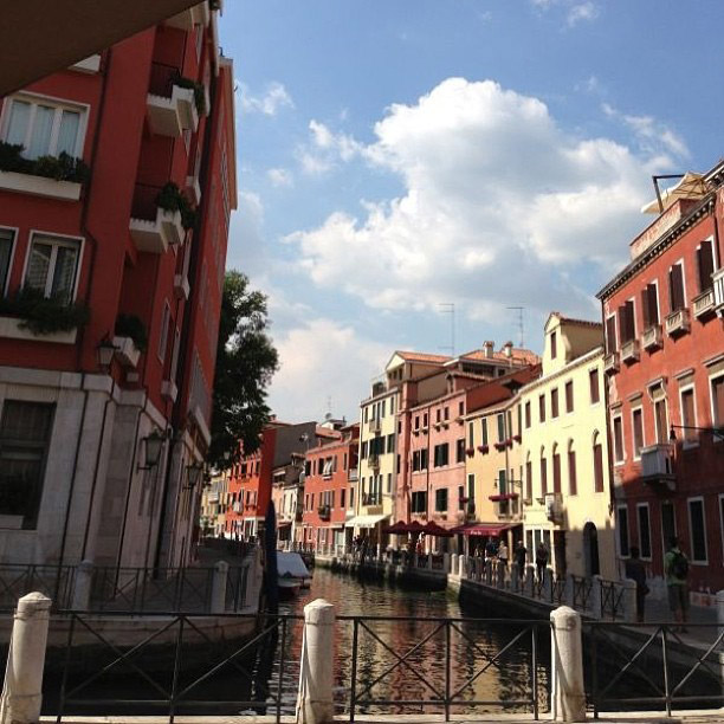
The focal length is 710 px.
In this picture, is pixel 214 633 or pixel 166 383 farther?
pixel 166 383

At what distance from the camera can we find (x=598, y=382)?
29078 millimetres

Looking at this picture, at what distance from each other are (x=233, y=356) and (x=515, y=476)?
1617cm

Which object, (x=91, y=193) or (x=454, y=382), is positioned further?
(x=454, y=382)

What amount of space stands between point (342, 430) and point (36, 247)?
55.3 meters

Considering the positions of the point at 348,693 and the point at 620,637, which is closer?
the point at 348,693

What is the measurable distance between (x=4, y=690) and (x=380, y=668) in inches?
355

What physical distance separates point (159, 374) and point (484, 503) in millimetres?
27273

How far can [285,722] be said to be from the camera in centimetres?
676

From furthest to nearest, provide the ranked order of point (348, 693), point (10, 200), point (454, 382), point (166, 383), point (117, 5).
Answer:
1. point (454, 382)
2. point (166, 383)
3. point (10, 200)
4. point (348, 693)
5. point (117, 5)

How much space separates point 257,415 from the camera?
118 ft

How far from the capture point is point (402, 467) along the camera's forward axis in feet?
176

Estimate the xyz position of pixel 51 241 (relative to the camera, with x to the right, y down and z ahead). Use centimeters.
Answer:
(-630, -244, 1431)

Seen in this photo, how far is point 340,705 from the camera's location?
10656 millimetres

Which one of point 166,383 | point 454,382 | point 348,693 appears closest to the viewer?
point 348,693

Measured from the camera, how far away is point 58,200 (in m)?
14.3

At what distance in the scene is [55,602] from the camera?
39.7 ft

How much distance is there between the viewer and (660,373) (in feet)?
76.2

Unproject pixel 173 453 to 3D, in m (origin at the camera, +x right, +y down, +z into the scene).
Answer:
(-5.61, 2.72, 20.95)

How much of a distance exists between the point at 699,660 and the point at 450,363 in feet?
153

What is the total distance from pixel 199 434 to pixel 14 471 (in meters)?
14.8

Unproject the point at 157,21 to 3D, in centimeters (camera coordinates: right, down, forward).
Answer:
(-121, -202, 419)

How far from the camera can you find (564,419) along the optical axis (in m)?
31.8
